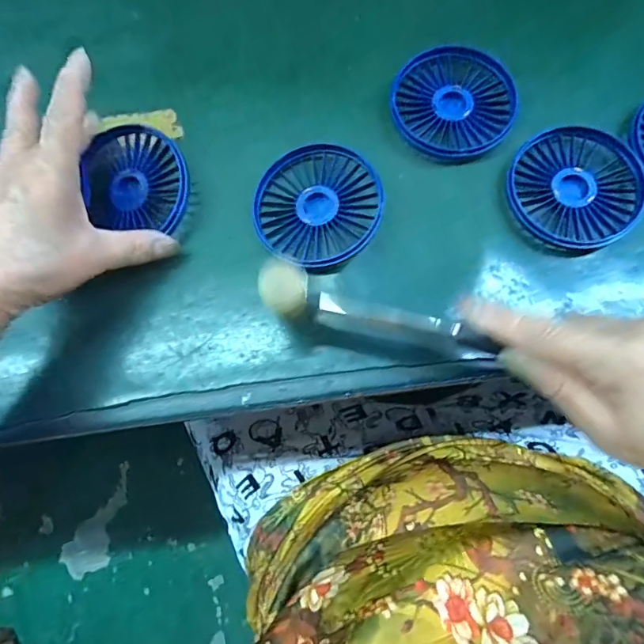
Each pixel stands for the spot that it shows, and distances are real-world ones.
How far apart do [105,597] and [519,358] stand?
3.276 feet

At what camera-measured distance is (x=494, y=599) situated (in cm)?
22.4

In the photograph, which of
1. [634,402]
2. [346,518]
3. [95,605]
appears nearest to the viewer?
[634,402]

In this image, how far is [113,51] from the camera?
0.362 m

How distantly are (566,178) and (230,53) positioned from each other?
266 millimetres

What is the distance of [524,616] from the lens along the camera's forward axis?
8.59 inches

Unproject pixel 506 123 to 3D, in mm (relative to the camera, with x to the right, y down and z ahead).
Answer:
(128, -137, 322)

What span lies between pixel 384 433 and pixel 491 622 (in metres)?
0.273

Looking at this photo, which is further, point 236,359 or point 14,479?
point 14,479

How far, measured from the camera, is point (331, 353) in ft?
1.010

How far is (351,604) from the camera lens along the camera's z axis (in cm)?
22.5

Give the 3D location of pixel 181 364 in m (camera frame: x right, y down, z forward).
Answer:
(-0.092, 0.028, 0.305)

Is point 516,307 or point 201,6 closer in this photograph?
point 516,307

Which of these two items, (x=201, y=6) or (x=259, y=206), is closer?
(x=259, y=206)

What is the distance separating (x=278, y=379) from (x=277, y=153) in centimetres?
16.4

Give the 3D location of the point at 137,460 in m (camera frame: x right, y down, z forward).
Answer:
(-0.389, 0.291, 0.981)

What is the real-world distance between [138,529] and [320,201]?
897 mm

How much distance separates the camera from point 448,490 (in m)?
0.326

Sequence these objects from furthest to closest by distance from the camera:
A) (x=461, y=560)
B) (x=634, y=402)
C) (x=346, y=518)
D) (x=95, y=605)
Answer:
1. (x=95, y=605)
2. (x=346, y=518)
3. (x=461, y=560)
4. (x=634, y=402)

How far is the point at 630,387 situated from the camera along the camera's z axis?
0.687 feet

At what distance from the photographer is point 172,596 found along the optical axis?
0.917 meters

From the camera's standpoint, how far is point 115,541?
942mm

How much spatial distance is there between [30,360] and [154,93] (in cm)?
21.5
